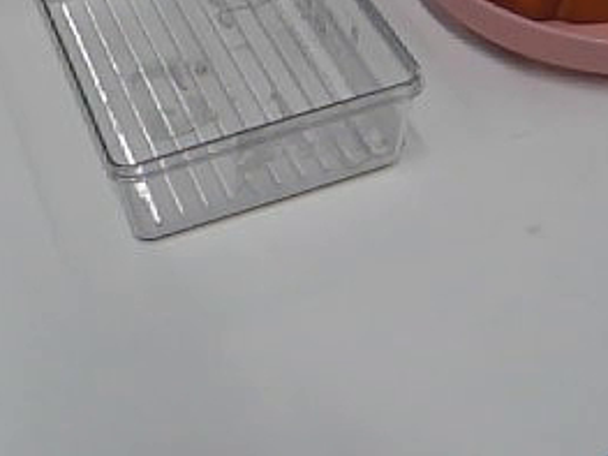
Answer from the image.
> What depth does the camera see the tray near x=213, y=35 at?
21.9 inches from the camera.
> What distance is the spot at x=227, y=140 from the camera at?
Looks like 17.4 inches.
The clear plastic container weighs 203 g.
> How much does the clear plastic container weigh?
203 g
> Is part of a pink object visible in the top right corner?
Yes, its curved edge is visible
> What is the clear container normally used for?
Holding or storing small items
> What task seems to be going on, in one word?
Unclear
